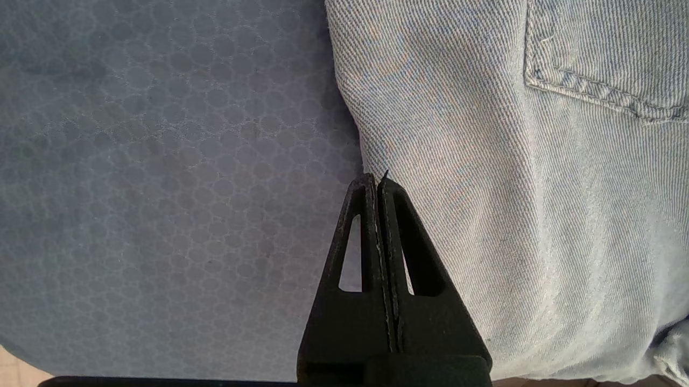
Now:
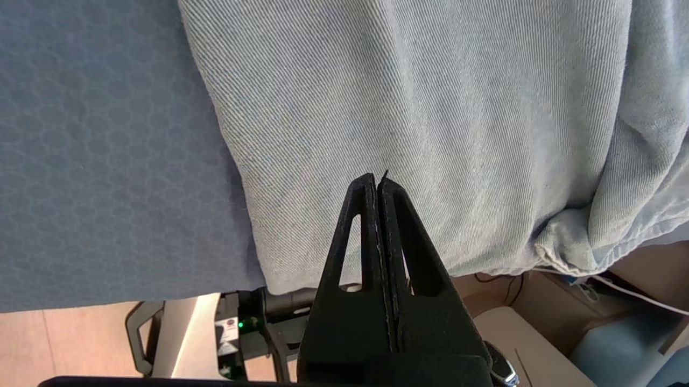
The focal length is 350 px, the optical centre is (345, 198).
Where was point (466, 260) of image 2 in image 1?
[571, 365]
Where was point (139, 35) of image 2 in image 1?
[322, 190]
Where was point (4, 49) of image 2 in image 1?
[227, 207]
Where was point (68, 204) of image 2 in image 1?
[237, 318]
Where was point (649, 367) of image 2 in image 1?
out of view
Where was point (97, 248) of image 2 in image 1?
[247, 352]
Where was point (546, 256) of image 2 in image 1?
[668, 370]
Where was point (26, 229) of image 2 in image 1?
[200, 337]
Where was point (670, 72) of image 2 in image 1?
out of view
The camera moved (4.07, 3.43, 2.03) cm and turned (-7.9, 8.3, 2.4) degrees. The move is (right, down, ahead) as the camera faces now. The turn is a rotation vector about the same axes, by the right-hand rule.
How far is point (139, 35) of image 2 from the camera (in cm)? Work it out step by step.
Match in image 1: (322, 190)
Lens distortion: small
Corrected for the turn = (322, 190) rotated by (7.9, -8.3, -2.4) degrees = (268, 143)
Shift in x = 268 - 139 = 129 px
Pixels from centre = 268 - 345 = -77 px
Depth = (focal length * move right - pixels from centre * move ahead) / shift = (350 * 4.07 - (-77) * 2.03) / 129 = (1424.5 - (-156.31)) / 129 = 1580.81 / 129 = 12.3 cm
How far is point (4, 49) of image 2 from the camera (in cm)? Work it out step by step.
Match in image 1: (227, 207)
Lens distortion: small
Corrected for the turn = (227, 207) rotated by (7.9, -8.3, -2.4) degrees = (166, 164)
Shift in x = 166 - 4 = 162 px
Pixels from centre = 166 - 345 = -179 px
Depth = (focal length * move right - pixels from centre * move ahead) / shift = (350 * 4.07 - (-179) * 2.03) / 162 = (1424.5 - (-363.37)) / 162 = 1787.87 / 162 = 11.0 cm
